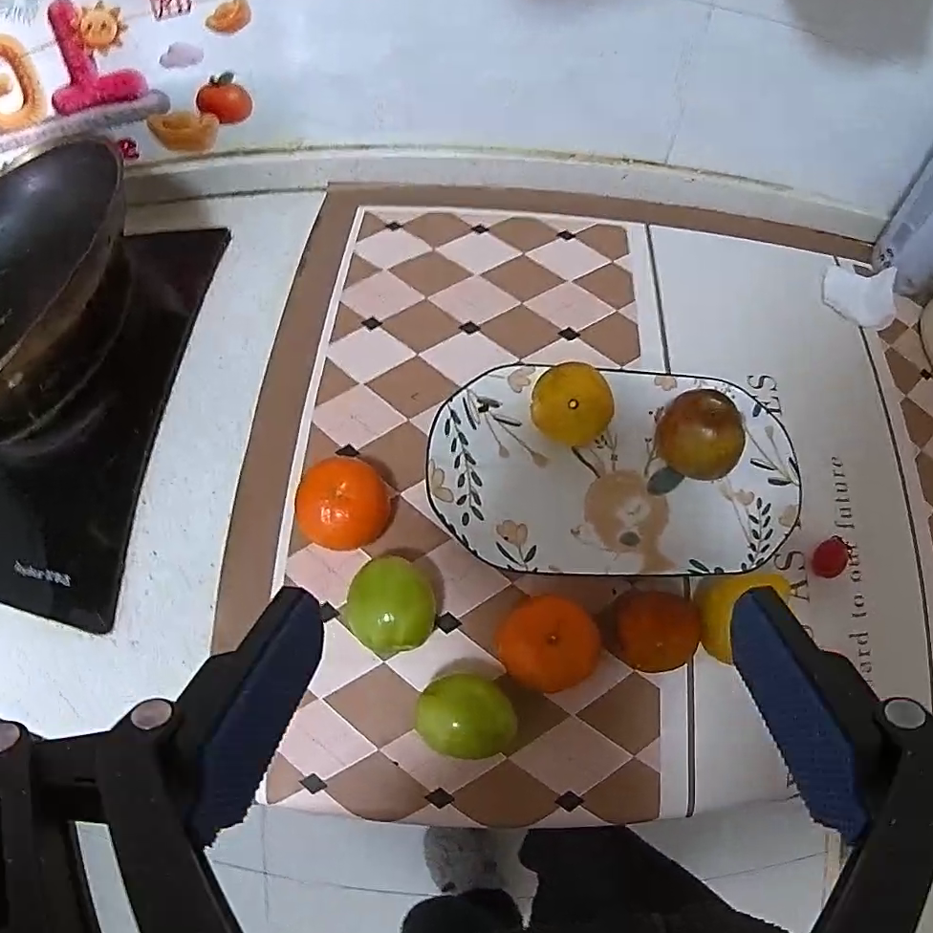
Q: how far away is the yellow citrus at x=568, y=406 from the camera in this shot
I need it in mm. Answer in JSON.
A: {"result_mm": 387}
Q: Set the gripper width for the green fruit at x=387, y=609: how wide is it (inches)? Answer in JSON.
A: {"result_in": 2.3}
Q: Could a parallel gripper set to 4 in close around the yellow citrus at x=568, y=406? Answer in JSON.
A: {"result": true}
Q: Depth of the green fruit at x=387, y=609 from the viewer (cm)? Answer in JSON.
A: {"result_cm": 32.8}
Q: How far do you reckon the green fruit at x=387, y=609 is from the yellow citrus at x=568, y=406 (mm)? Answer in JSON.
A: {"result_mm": 174}
